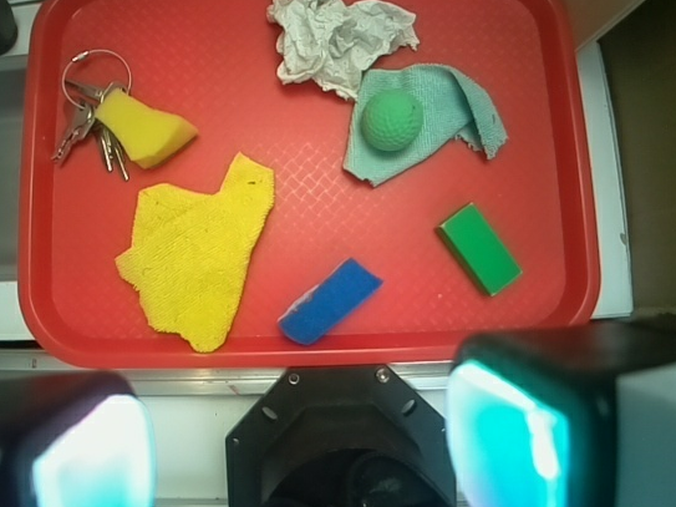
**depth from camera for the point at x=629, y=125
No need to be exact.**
roughly 308 mm

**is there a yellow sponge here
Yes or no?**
yes

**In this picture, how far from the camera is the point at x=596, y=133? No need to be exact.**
roughly 318 mm

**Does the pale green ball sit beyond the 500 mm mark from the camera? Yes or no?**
no

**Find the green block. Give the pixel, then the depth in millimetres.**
x=478, y=249, 290 mm

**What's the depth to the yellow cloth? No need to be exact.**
roughly 277 mm

